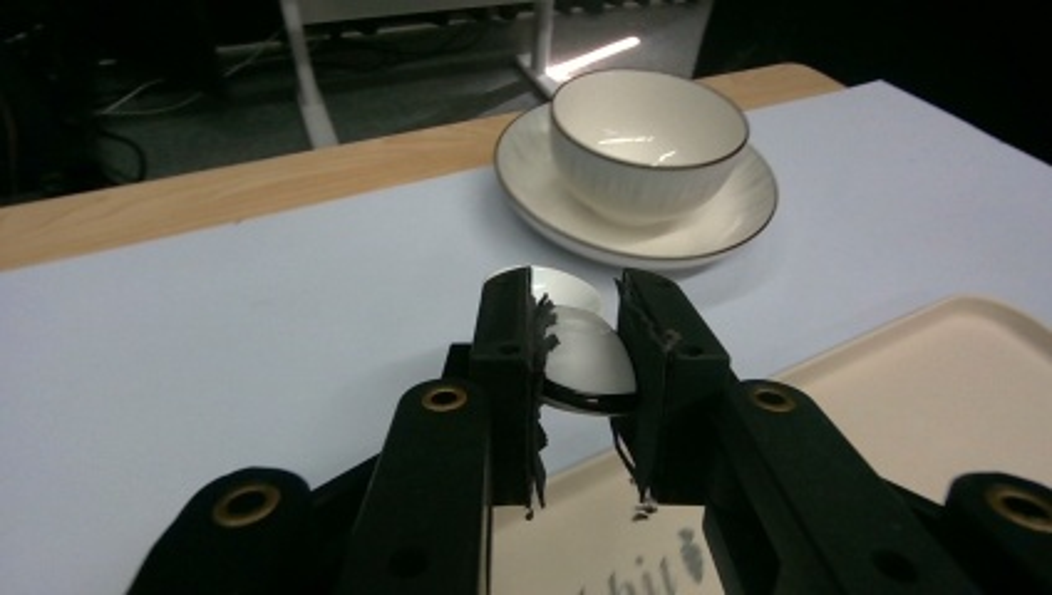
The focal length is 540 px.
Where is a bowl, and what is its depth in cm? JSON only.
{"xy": [648, 130], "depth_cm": 35.7}
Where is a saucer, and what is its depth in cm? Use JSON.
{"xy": [609, 241], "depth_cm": 31.7}
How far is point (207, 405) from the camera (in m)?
0.247
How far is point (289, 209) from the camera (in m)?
0.375
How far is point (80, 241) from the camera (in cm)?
33.8
